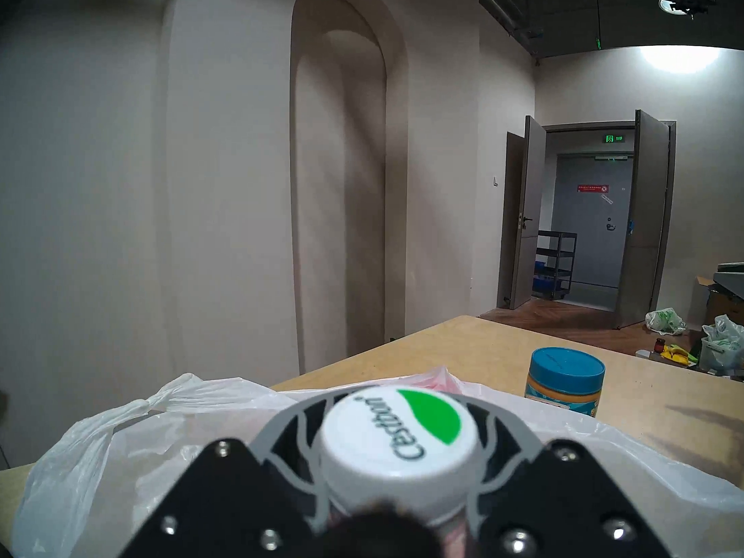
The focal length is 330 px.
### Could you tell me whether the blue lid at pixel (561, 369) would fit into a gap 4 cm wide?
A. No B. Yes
A

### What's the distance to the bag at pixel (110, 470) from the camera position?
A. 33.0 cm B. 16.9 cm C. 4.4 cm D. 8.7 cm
B

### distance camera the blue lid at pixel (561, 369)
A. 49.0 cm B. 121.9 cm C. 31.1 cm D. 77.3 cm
C

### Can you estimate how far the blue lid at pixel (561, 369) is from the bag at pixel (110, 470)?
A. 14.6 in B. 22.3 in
A

